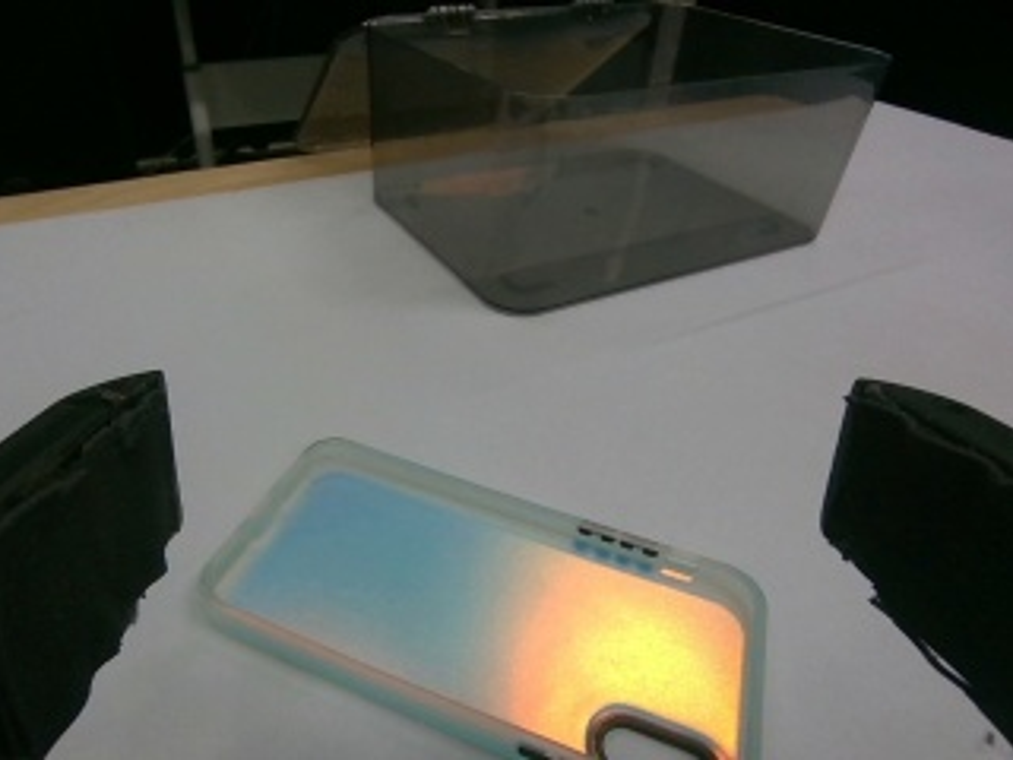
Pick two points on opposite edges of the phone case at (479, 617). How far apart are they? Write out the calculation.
Physical span ≈ 15.6 cm
Opposite edges: (231, 537), (761, 709)
Apparent span = sqrt((761 - 231)^2 + (709 - 537)^2) = 557 px
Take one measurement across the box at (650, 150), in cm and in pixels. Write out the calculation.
Physical span ≈ 25.5 cm
Opposite edges: (376, 169), (856, 137)
Apparent span = sqrt((856 - 376)^2 + (169 - 137)^2) = 481 px
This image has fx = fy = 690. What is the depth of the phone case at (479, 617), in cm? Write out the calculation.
Distance from the camera = focal length * physical span / apparent span = 690 * 15.6 / 557 = 19.3 cm
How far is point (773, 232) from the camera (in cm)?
37.3
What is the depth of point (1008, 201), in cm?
46.2
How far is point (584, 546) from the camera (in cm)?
21.5
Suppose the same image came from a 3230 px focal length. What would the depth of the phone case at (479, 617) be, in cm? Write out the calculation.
Distance from the camera = focal length * physical span / apparent span = 3230 * 15.6 / 557 = 90.5 cm
